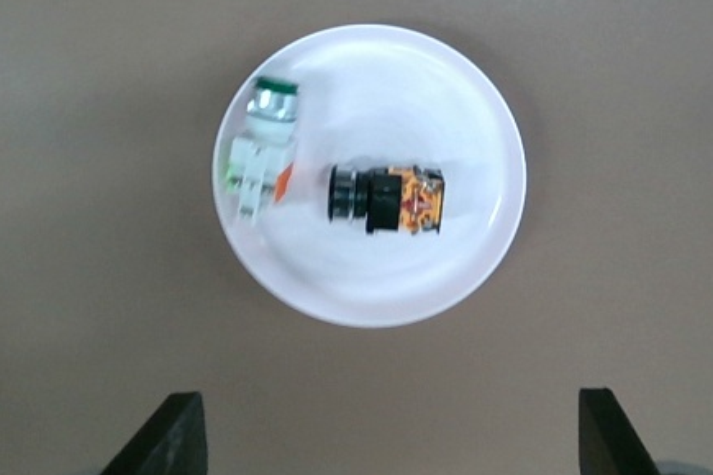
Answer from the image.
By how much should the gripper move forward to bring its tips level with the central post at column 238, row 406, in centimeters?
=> not visible
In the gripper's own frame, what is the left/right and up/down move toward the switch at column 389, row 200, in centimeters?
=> 1.3 left and 1.9 up
